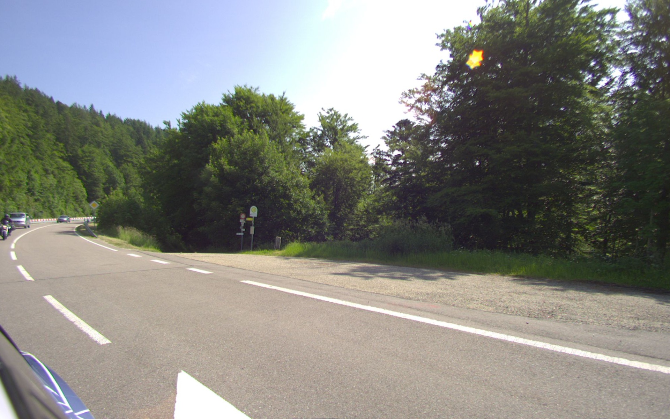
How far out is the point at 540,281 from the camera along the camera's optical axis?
39.1ft

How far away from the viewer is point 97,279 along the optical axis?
28.6 ft

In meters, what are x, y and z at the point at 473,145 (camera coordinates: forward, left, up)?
(22.57, -9.30, 3.96)

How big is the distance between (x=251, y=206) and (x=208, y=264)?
38.4 ft

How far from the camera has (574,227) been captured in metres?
19.4

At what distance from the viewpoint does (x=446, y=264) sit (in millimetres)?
14939

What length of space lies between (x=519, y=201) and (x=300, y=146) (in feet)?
82.7

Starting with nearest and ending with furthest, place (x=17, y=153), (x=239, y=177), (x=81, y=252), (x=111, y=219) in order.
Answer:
(x=81, y=252) < (x=239, y=177) < (x=111, y=219) < (x=17, y=153)

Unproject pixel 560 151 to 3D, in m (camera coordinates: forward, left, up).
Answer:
(19.01, -12.57, 3.02)

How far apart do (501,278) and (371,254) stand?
21.5 feet

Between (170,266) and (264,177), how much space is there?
1371cm

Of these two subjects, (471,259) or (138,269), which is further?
(471,259)

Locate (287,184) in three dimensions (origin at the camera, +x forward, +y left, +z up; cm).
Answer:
(2417, 298, 158)

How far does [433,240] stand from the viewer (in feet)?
54.7

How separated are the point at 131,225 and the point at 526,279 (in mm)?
33438

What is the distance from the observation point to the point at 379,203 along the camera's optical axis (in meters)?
36.4

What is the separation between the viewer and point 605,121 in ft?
54.1

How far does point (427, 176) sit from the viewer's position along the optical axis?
3534 cm

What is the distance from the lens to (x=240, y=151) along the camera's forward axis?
26483 millimetres

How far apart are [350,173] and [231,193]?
12.0 metres

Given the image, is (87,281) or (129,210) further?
(129,210)

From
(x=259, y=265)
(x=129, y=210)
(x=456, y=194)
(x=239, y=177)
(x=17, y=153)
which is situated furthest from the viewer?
(x=17, y=153)

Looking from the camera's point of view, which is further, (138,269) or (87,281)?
(138,269)
